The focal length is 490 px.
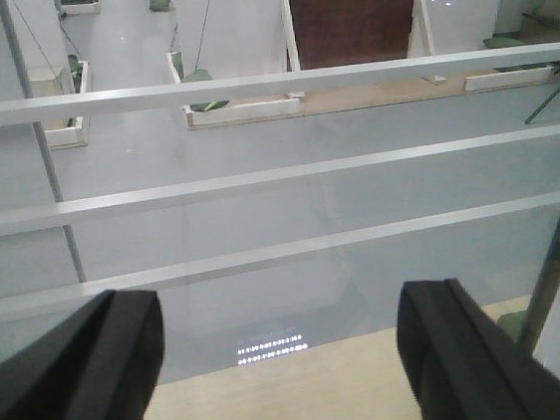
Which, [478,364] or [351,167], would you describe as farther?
[351,167]

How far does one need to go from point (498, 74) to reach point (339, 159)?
5.02 inches

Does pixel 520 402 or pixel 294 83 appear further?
pixel 294 83

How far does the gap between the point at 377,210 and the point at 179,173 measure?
0.513ft

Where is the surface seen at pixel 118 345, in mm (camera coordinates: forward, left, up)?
(97, 31, -26)

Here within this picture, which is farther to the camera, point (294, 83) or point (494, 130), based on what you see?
point (494, 130)

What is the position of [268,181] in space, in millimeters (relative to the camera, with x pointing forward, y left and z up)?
(346, 8, 20)

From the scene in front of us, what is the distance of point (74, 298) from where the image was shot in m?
0.34

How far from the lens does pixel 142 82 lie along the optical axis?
293 mm

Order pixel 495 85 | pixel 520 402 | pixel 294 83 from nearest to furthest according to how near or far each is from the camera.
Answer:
pixel 520 402 → pixel 294 83 → pixel 495 85

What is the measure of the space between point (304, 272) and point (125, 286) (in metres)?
0.14

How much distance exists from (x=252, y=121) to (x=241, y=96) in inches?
1.01

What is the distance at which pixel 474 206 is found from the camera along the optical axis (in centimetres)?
41.3

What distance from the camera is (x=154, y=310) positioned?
112 millimetres

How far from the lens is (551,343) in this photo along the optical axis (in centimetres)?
55.7

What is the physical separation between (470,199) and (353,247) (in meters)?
0.11

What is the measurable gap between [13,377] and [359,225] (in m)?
0.32

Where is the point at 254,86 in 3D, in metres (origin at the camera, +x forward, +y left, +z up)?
(0.298, 0.015, 0.076)

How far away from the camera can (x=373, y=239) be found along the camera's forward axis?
39.9 cm

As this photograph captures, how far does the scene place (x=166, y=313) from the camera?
1.285 ft

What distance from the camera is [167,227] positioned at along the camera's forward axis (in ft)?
1.14

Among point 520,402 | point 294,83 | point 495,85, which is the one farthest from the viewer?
point 495,85

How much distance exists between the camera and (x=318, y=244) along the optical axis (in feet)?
1.27
